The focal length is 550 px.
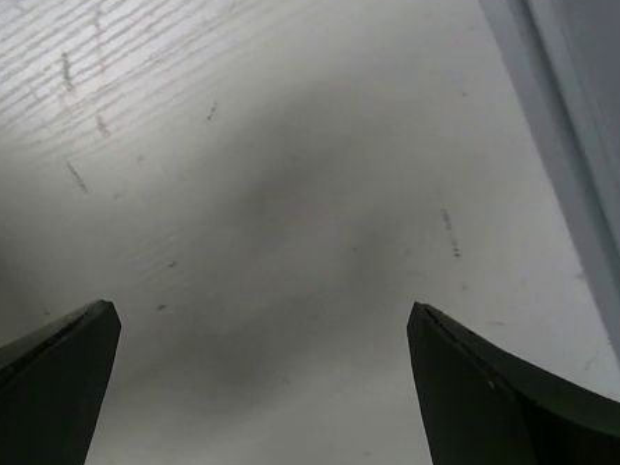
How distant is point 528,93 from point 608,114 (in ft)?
0.168

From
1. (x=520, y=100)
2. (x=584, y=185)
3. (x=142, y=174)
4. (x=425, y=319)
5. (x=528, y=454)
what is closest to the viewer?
(x=528, y=454)

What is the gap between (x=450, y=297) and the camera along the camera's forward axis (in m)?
0.278

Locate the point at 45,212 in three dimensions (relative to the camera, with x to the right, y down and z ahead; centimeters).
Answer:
(-11.5, -0.9, 23.1)

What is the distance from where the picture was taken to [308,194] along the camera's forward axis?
250 mm

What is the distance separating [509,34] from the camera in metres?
0.260

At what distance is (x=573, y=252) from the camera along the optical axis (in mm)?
284

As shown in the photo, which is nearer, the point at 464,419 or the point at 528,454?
the point at 528,454

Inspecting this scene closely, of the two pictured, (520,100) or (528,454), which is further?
(520,100)

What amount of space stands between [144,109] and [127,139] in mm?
15

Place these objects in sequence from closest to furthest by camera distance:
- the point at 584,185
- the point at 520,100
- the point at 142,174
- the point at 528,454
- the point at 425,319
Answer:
the point at 528,454 < the point at 425,319 < the point at 142,174 < the point at 520,100 < the point at 584,185

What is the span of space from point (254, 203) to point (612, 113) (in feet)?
0.619

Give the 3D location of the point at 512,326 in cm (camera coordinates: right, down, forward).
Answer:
(10.6, 5.0, 29.0)

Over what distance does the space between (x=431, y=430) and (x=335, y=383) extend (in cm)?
15.6

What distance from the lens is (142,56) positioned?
22.2 centimetres

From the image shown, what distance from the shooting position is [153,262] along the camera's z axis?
0.246m

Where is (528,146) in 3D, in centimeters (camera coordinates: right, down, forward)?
(10.3, -4.0, 26.3)

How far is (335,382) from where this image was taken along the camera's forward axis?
0.919 ft

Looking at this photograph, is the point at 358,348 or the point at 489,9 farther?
the point at 358,348

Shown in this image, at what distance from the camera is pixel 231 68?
0.753 ft

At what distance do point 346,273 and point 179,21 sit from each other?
13.4 cm

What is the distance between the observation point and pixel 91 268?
0.241m
